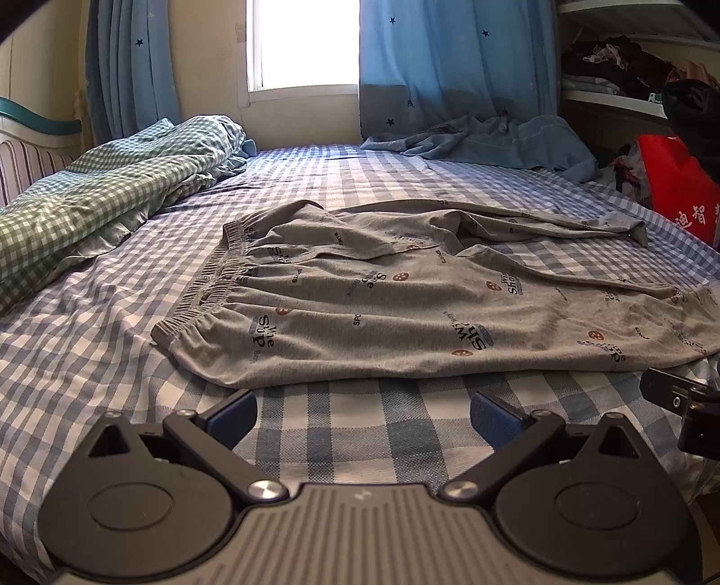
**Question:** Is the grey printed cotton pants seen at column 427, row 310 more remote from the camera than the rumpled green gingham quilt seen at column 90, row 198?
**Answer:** no

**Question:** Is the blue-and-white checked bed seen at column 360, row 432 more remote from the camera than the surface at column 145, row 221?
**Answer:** no

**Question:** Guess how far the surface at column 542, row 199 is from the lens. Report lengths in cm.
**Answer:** 66.4 centimetres

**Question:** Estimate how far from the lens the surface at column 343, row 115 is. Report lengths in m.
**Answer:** 1.263 metres

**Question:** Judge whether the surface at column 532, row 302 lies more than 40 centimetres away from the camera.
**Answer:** no

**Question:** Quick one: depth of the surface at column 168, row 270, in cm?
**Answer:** 38.8 centimetres

